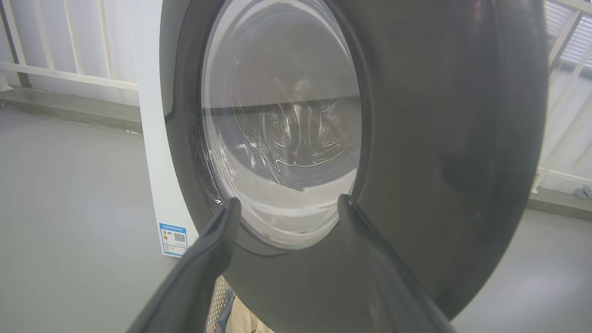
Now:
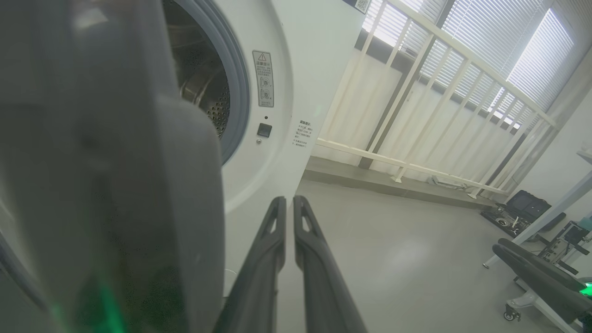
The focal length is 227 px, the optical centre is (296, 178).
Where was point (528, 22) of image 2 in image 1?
out of view
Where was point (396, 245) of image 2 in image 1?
[533, 266]
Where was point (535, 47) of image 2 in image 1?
out of view
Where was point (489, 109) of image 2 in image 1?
out of view
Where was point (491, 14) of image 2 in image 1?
out of view
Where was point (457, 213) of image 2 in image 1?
out of view
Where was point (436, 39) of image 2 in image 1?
[582, 17]
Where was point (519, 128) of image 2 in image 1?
out of view
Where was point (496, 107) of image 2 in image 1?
out of view
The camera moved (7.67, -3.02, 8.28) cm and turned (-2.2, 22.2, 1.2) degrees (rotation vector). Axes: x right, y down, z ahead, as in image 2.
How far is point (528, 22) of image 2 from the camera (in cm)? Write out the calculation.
Same point in image 1: out of view, so can't triangulate
Depth by eye: about 144.4 cm
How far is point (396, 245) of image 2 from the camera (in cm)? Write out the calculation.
Same point in image 1: (533, 266)
Lens distortion: too large to triangulate
Depth by eye: about 114.0 cm
